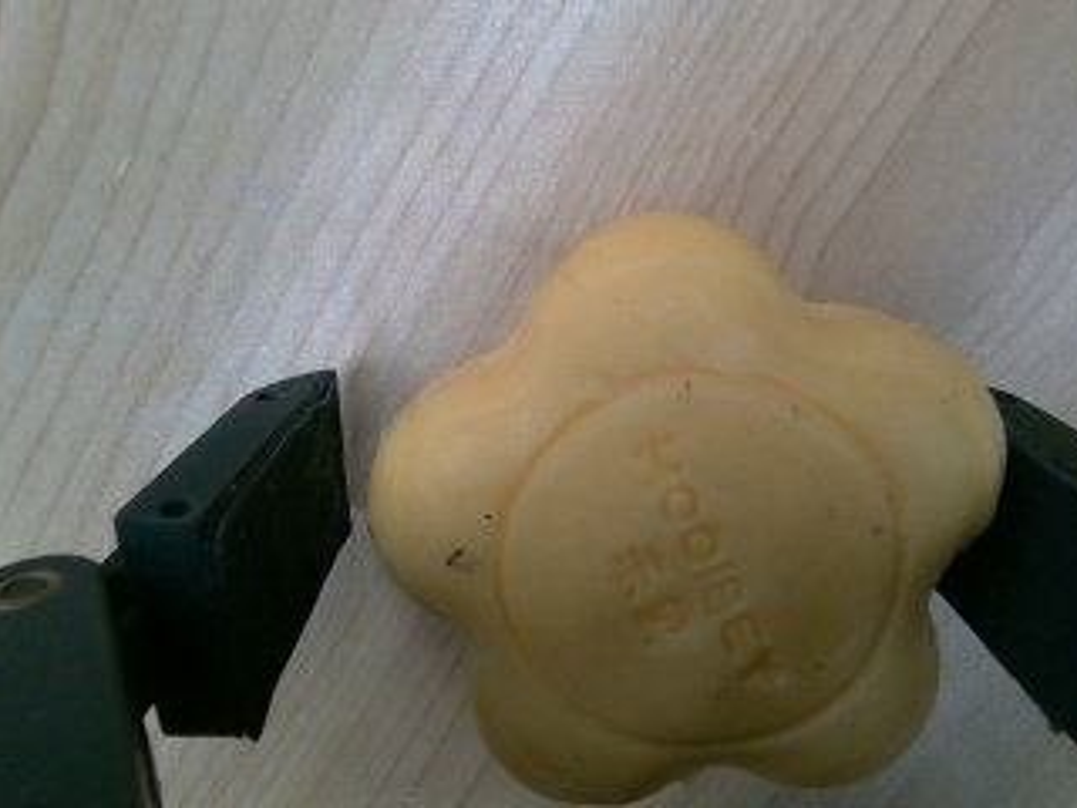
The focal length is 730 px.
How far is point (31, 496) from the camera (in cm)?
11.1
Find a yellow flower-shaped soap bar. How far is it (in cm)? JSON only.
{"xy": [684, 489], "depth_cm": 6.1}
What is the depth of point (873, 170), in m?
0.095
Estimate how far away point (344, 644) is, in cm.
11.2
